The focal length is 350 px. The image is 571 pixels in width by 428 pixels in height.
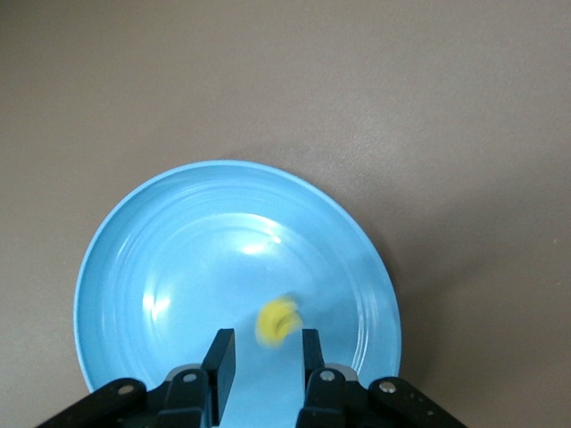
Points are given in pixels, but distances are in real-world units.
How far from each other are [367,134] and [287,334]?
12.8 centimetres

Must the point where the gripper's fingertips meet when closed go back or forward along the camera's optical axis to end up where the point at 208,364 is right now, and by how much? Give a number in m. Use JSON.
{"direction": "back", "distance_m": 0.035}

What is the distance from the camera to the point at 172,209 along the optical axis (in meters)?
0.216

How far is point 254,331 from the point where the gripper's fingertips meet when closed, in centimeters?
5.1

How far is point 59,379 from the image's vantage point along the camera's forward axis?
250 mm

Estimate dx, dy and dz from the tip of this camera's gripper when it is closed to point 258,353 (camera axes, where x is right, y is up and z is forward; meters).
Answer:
(-0.008, -0.022, 0.049)

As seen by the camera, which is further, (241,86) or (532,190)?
(241,86)

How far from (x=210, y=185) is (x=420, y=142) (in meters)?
0.126

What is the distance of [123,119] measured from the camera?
232mm

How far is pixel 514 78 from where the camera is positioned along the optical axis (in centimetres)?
18.7

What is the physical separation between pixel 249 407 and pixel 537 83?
0.251 m

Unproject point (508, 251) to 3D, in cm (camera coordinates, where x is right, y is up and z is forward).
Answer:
(12.3, -1.9, 19.1)

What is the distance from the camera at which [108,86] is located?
233mm

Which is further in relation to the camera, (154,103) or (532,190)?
(154,103)

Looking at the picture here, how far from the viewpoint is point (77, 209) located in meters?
0.242

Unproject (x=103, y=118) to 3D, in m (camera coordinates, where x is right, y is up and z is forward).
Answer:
(-0.126, 0.068, 0.235)

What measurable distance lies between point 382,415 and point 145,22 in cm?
25.6

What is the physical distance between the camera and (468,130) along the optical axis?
192 mm

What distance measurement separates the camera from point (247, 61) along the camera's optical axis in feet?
0.703

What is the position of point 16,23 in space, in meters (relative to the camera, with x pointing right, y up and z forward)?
(-0.193, 0.138, 0.244)

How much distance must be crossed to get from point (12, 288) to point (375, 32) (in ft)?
1.006

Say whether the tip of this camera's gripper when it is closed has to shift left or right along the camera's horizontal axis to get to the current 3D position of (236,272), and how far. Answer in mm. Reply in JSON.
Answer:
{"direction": "left", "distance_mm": 22}

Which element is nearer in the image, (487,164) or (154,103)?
(487,164)

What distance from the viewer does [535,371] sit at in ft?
0.627

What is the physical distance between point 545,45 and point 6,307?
389 millimetres
